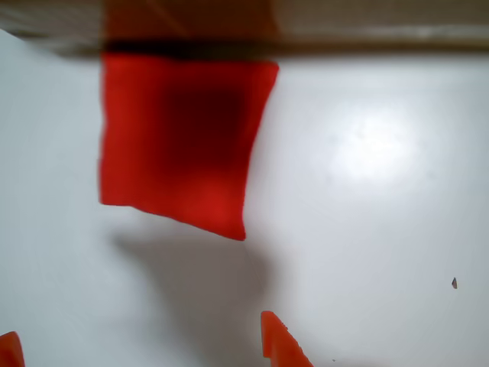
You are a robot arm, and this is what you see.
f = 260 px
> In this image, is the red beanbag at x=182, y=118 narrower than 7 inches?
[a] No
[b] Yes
b
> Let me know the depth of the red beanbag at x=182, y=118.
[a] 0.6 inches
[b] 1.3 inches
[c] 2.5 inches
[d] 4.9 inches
d
